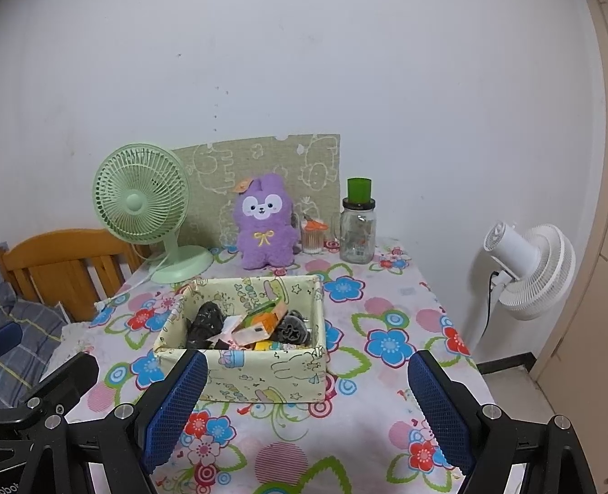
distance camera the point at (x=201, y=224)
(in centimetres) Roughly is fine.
~74 centimetres
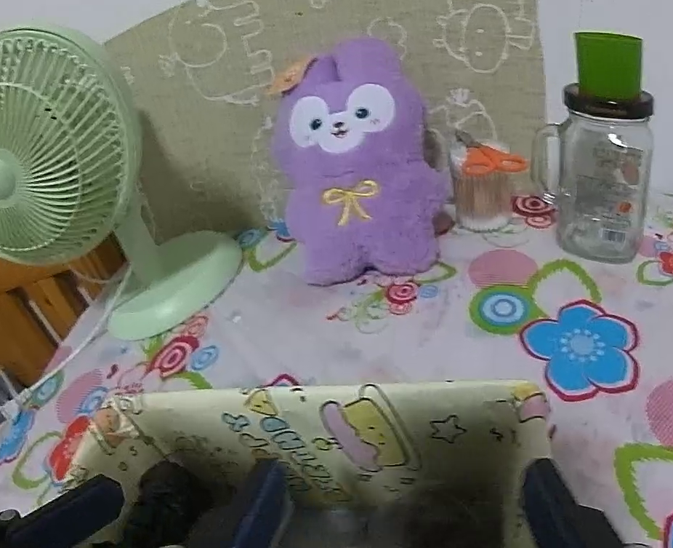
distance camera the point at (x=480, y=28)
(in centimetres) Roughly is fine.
~37 centimetres
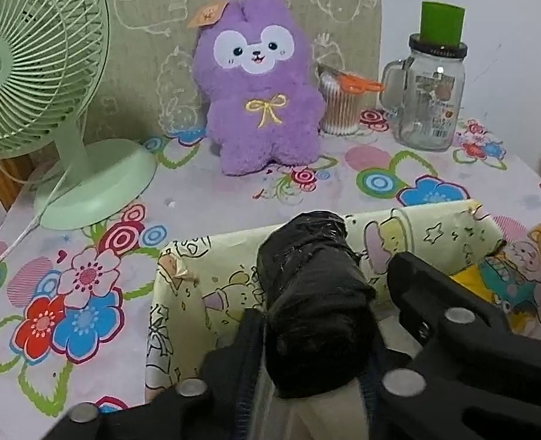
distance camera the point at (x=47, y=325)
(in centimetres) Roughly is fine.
~27 centimetres
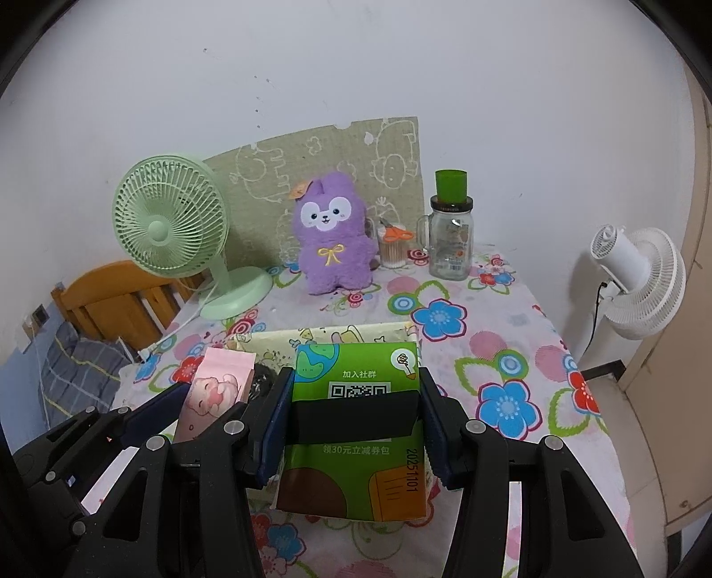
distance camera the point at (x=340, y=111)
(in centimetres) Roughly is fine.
~42 centimetres
